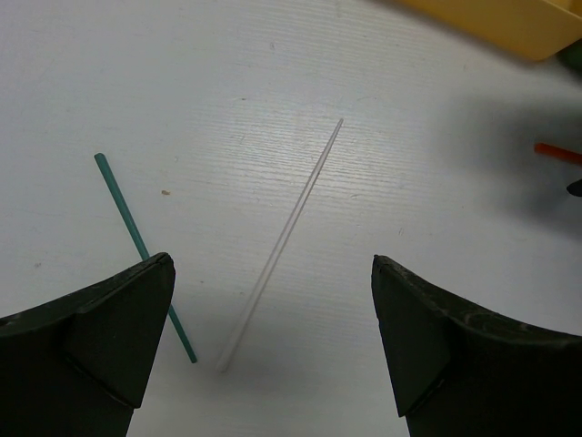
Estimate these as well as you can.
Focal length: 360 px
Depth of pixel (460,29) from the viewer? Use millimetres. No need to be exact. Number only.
305

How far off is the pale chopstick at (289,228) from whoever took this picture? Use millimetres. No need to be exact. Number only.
298

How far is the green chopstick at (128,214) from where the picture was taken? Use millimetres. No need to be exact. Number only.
294

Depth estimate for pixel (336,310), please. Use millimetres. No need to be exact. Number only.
298

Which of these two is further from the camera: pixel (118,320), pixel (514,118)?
pixel (514,118)

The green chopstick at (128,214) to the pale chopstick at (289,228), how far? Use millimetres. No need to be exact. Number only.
134

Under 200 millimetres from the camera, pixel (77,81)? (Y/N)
N

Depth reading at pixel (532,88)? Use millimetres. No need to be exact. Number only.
306

